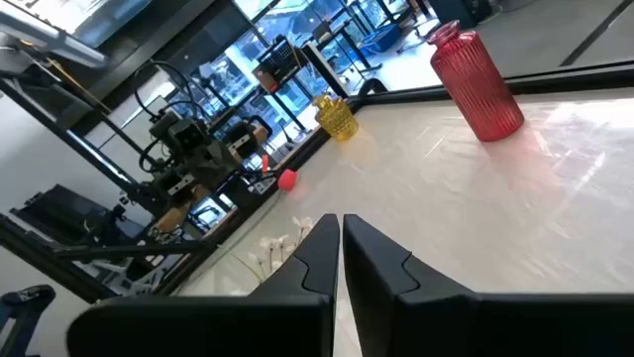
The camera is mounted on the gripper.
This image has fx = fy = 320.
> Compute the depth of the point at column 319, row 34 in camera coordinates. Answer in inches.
188.5
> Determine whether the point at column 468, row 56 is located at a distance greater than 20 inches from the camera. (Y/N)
N
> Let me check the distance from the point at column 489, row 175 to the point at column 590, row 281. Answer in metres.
0.143
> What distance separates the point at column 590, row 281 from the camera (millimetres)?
195
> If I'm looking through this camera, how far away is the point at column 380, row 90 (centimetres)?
78.3
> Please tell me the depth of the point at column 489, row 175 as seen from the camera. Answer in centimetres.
32.2
